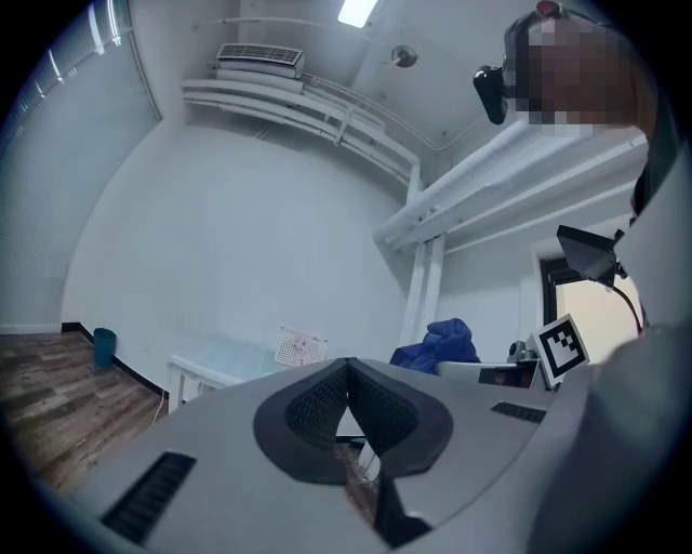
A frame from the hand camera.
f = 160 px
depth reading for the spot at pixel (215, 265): 1.08 m
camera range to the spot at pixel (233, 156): 1.23 m
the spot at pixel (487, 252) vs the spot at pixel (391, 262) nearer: the spot at pixel (487, 252)
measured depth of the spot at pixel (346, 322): 1.38 m
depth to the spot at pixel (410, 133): 1.33 m
